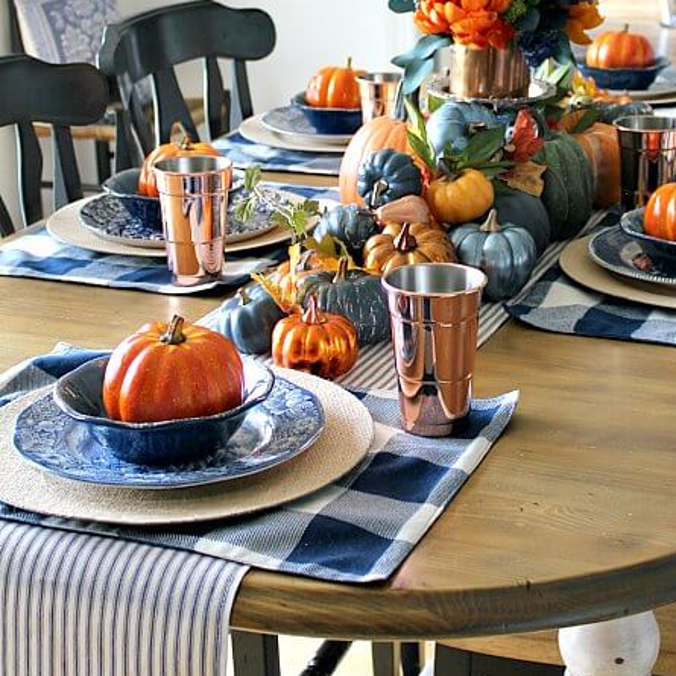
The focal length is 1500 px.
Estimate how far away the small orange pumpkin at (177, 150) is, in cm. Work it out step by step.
Endpoints: (139, 194), (211, 143)
True span ≈ 11.2 cm
Span in the image = √((211 − 139)² + (194 − 143)²) = 88 px
Distance = focal length × true span ÷ span in the image = 1500 × 11.2 ÷ 88 = 190.9 cm
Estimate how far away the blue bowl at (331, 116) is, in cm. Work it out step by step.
Endpoints: (291, 103), (362, 120)
True span ≈ 11.9 cm
Span in the image = √((362 − 291)² + (120 − 103)²) = 73 px
Distance = focal length × true span ÷ span in the image = 1500 × 11.9 ÷ 73 = 244.5 cm
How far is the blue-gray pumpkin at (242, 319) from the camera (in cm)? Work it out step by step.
Endpoints: (211, 311), (269, 355)
True span ≈ 7.1 cm
Span in the image = √((269 − 211)² + (355 − 311)²) = 73 px
Distance = focal length × true span ÷ span in the image = 1500 × 7.1 ÷ 73 = 145.9 cm
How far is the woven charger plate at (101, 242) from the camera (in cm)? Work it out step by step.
Endpoints: (57, 210), (283, 244)
True span ≈ 28.4 cm
Span in the image = √((283 − 57)² + (244 − 210)²) = 229 px
Distance = focal length × true span ÷ span in the image = 1500 × 28.4 ÷ 229 = 186.0 cm
